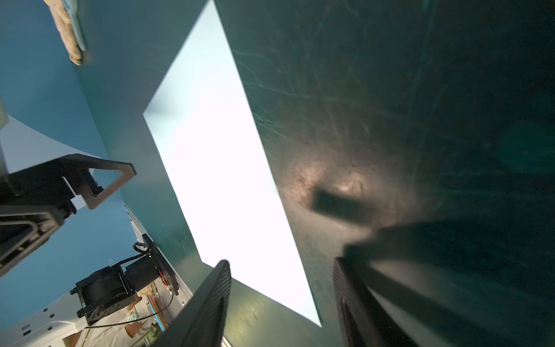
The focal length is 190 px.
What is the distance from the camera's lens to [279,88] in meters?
0.093

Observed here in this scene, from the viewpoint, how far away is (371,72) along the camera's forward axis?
66 mm

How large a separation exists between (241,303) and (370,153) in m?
0.212

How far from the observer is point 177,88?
15.4 cm

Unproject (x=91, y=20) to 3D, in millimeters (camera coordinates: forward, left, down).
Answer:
(264, 254, -184)

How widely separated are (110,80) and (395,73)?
0.380 m

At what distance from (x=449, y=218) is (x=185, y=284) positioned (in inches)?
17.40

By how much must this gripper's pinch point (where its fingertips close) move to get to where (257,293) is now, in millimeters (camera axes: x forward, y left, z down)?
(82, 18, 58)

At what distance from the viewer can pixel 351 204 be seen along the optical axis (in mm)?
86

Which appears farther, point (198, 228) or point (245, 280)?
point (198, 228)

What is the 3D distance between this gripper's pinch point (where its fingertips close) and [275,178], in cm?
4.7

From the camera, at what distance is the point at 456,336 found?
73 millimetres

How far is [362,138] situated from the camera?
0.075m

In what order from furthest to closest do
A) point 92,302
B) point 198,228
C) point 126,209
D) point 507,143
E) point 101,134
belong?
point 126,209 > point 101,134 > point 92,302 > point 198,228 > point 507,143

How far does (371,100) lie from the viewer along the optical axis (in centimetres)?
6.9

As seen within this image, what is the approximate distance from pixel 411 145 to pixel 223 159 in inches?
4.52

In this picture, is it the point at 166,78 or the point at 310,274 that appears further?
the point at 166,78

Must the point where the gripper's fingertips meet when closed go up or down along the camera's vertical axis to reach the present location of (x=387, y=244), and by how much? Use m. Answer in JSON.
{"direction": "up", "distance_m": 0.020}

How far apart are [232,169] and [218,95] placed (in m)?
0.047

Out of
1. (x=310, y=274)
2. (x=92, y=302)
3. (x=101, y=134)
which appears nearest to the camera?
(x=310, y=274)

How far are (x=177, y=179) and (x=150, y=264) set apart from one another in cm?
39.2

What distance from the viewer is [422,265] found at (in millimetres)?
74

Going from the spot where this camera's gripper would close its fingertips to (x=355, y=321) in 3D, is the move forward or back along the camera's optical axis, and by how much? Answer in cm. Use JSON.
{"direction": "back", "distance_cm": 1.8}

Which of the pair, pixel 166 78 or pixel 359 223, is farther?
pixel 166 78

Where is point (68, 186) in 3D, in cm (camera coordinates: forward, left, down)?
(22.3, 24.0, 2.3)

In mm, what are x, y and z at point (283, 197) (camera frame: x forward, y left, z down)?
(113, -4, 17)

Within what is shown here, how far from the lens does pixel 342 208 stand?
8.9 centimetres
